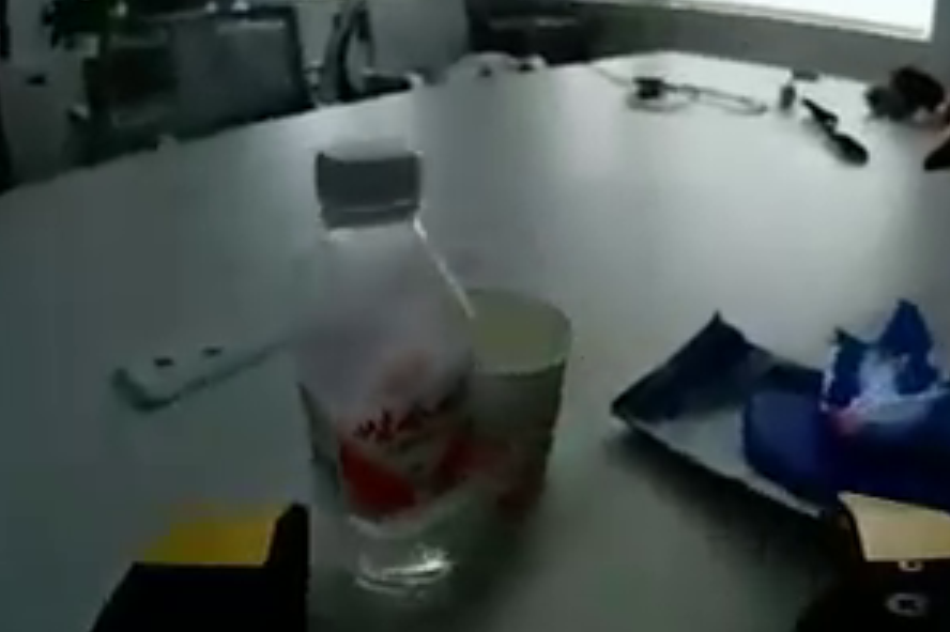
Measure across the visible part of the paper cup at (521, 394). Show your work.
Real size ≈ 9.5 cm
Endpoints: (517, 294), (527, 502)
Size in the image = √((527 - 517)² + (502 - 294)²) = 208 px
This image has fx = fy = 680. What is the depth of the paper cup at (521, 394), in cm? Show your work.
Depth = focal length · real size / size in the image = 680 · 9.5 / 208 = 31.1 cm
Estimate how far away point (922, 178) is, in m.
0.834
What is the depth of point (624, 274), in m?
0.531
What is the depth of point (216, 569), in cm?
8.3
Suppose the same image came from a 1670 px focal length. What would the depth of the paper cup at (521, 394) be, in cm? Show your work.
Depth = focal length · real size / size in the image = 1670 · 9.5 / 208 = 76.3 cm
